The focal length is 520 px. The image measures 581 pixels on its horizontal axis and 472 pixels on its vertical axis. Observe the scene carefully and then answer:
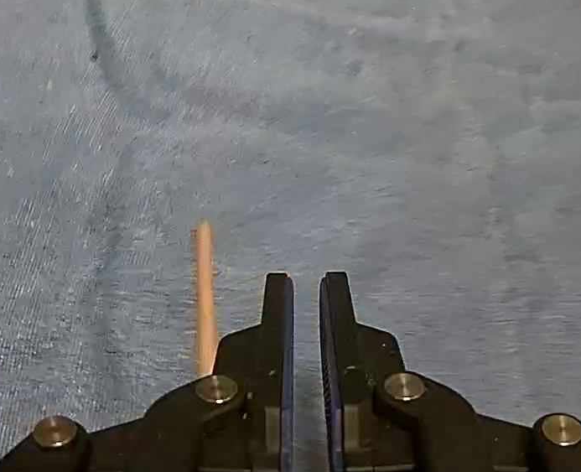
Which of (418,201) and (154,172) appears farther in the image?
(418,201)

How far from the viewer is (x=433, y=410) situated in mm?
73

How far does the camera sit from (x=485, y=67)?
0.286 m

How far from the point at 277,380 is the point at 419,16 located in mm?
284

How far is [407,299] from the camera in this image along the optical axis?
18.6 cm

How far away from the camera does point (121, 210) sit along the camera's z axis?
0.581 ft

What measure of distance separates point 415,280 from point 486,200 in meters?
0.062

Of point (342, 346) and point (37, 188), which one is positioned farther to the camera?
point (37, 188)

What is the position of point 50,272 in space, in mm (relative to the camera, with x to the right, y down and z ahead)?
(-79, 14, 158)

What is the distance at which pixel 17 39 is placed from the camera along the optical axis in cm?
20.9

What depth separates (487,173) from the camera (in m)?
0.233

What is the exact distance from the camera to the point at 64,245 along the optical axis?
16.4 cm

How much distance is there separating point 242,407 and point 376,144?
168 mm

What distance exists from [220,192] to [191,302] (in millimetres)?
47

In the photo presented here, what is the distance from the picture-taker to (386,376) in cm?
8.2

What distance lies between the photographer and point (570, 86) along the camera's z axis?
0.305 m

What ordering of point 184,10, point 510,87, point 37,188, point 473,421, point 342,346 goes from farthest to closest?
point 510,87, point 184,10, point 37,188, point 342,346, point 473,421

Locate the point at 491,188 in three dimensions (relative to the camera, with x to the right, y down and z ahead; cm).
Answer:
(9.5, -2.0, 22.9)

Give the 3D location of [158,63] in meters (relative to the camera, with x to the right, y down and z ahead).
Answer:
(-0.062, -0.078, 0.221)

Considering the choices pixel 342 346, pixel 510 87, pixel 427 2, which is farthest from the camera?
pixel 427 2

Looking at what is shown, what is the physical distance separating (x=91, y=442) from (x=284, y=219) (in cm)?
12.9

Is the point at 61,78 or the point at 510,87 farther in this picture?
the point at 510,87

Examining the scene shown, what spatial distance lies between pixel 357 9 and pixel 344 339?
25.1cm
